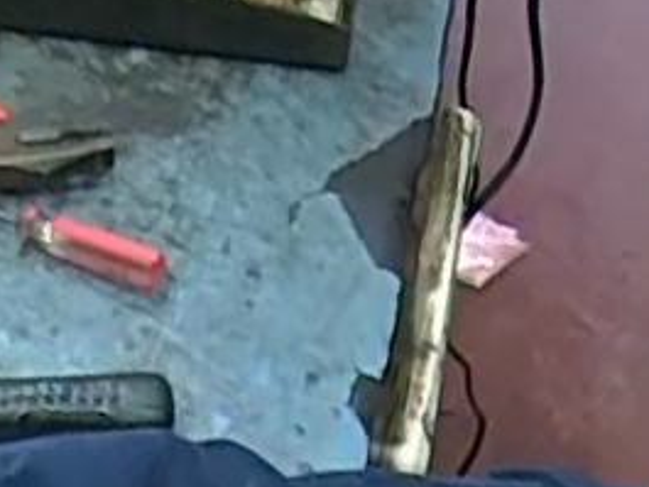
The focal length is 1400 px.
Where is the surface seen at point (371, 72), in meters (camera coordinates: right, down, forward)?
(0.020, -0.075, 0.615)

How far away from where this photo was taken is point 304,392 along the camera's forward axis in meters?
0.463

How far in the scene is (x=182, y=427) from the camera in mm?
443

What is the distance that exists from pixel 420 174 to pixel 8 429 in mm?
229

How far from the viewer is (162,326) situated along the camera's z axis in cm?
47.5

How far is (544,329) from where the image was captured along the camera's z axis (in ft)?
5.644

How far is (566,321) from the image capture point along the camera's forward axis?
1.752m

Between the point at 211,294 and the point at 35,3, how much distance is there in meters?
0.177

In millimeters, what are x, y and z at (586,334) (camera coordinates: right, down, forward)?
(313, 108, 1729)

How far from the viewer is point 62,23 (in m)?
0.596

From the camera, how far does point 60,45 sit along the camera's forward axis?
0.599m

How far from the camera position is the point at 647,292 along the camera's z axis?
71.64 inches

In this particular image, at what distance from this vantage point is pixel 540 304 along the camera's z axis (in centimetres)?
177.8

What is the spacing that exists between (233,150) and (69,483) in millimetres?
276

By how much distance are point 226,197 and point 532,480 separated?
207 millimetres

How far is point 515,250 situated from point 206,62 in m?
1.335

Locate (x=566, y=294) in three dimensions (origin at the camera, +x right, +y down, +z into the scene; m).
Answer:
(0.303, 0.064, 1.808)
